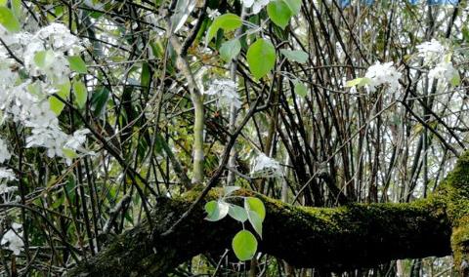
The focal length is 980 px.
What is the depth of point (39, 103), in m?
1.634
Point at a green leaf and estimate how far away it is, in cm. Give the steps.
Pixel: (261, 58)
Opposite edges: (258, 78), (264, 39)
Size in pixels = √((264 - 258)² + (78 - 39)²) = 39 px
Real size ≈ 6.1 cm
Distance = focal length · real size / size in pixels = 980 · 6.1 / 39 = 153.3 cm
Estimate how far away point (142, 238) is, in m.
1.908
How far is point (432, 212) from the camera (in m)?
2.182
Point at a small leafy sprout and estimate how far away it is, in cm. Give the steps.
Pixel: (240, 216)
Opposite edges: (223, 188), (255, 253)
Size in pixels = √((255 - 223)² + (253 - 188)²) = 72 px
Real size ≈ 11.7 cm
Distance = focal length · real size / size in pixels = 980 · 11.7 / 72 = 159.2 cm
